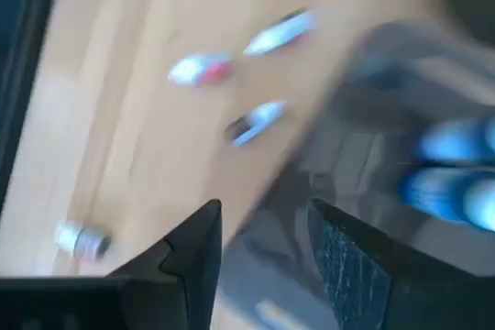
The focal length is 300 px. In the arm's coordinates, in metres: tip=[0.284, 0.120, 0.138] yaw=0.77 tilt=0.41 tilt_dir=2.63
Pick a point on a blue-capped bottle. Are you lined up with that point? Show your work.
Blue-capped bottle: pixel (478, 198)
Where the gripper would land: (269, 192)
Error right in the picture ~ 0.106 m
Error up in the picture ~ 0.003 m
Picture right, in the arm's axes = (cos(yaw), sin(yaw)) = (cos(0.77), sin(0.77)) = (0.718, 0.696)
Picture up, in the arm's axes = (-sin(yaw), cos(yaw)) = (-0.696, 0.718)
Move = error right * picture right + error up * picture up = 0.106 * (0.718, 0.696) + 0.003 * (-0.696, 0.718) = (0.074, 0.076) m
Goal = tip + move = (0.284, 0.120) + (0.074, 0.076) = (0.358, 0.196) m
Distance to move = sqrt(0.074**2 + 0.076**2) = 0.106 m
Lined up (within 0.02 m)? 0.106 >= 0.02, so no
